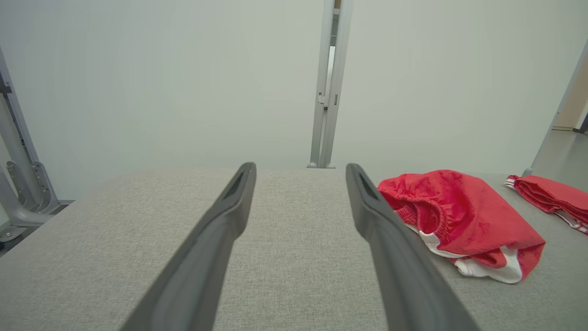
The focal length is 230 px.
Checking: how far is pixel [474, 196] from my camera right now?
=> 29.3 cm or so.
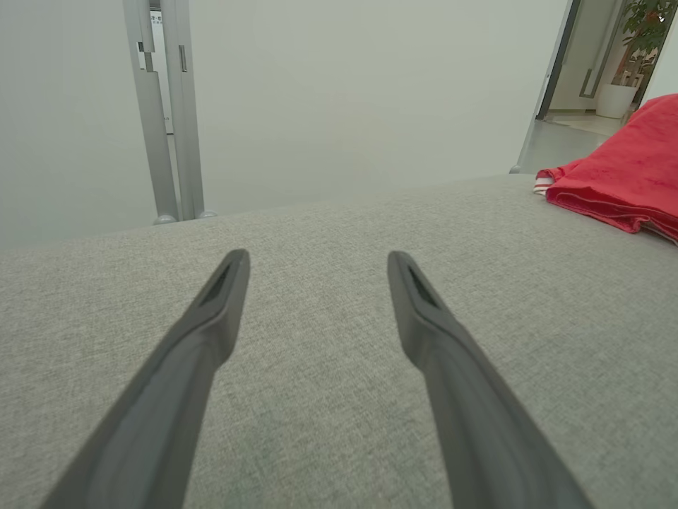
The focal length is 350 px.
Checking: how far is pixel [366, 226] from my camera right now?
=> 29.8 cm or so.
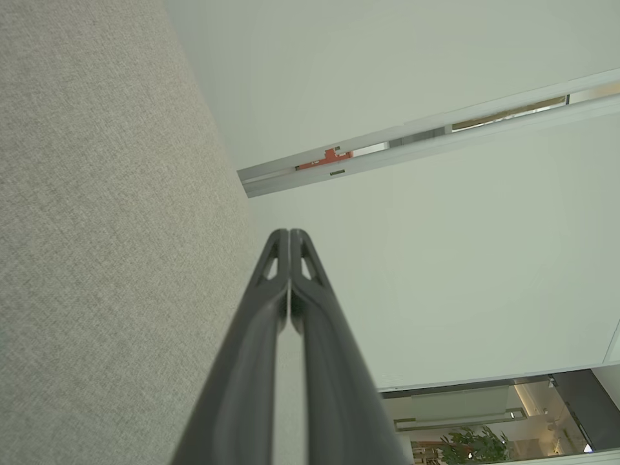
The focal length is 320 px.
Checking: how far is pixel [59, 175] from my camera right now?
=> 15.9 cm or so.
